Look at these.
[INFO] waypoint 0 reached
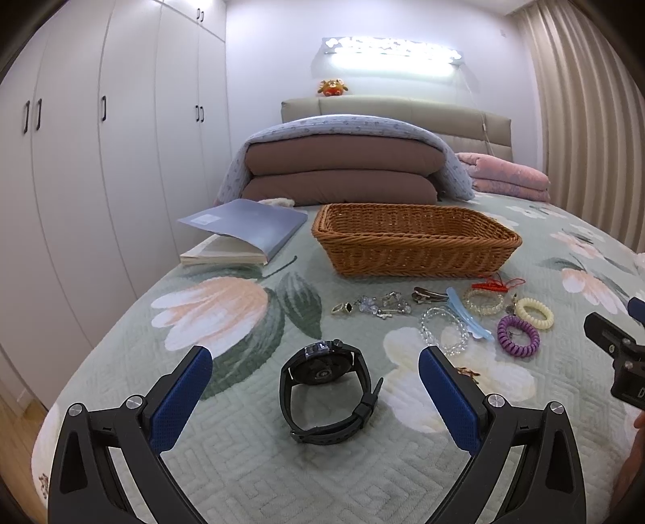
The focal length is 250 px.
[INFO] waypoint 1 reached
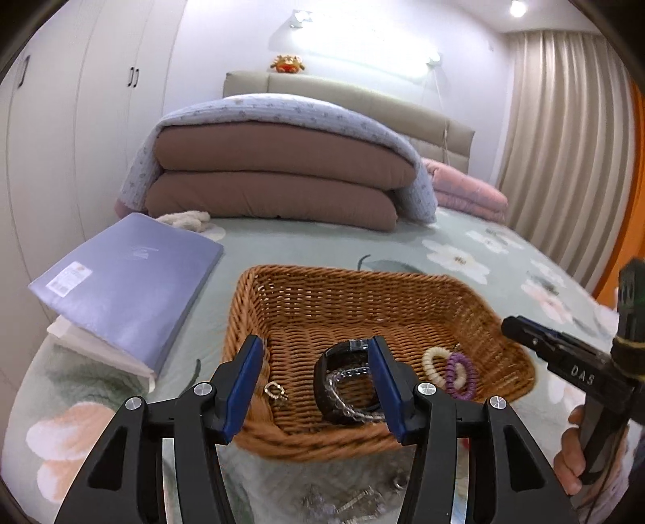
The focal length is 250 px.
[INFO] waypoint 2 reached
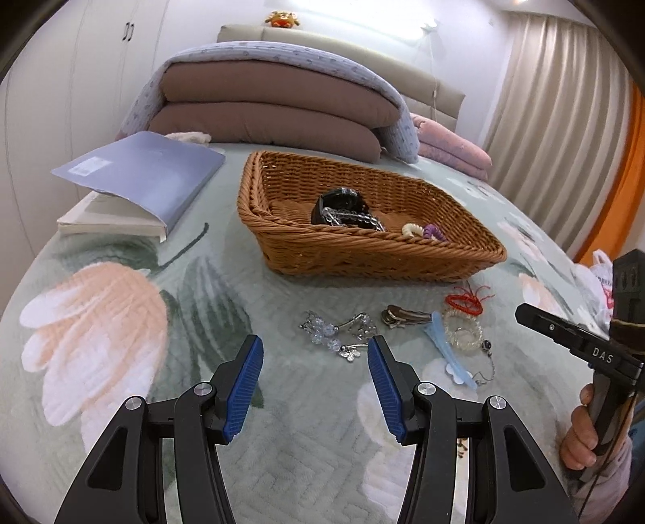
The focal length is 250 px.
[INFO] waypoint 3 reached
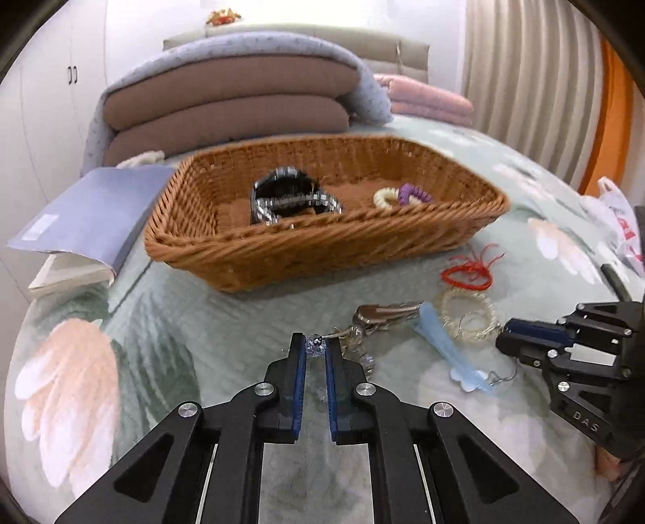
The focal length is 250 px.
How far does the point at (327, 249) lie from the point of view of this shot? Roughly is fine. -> 0.15m
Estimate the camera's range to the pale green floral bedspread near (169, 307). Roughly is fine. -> 0.16m
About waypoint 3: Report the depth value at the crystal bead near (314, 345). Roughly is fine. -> 0.13m
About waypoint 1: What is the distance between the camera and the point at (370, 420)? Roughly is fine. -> 0.15m
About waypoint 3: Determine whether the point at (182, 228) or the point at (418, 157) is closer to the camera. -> The point at (182, 228)
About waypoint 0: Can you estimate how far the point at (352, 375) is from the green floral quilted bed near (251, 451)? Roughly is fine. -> 0.10m
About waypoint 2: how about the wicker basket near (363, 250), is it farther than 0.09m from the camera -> Yes
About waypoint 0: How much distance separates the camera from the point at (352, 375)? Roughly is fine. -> 0.18m
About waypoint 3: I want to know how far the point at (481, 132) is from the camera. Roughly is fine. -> 1.49m
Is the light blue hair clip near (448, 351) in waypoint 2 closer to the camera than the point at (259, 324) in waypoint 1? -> Yes
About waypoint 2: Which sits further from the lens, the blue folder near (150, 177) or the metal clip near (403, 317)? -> The blue folder
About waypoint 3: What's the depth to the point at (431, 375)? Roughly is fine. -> 0.13m
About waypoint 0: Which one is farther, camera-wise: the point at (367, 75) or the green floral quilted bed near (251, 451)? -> The point at (367, 75)
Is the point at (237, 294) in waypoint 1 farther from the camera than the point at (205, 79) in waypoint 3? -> No
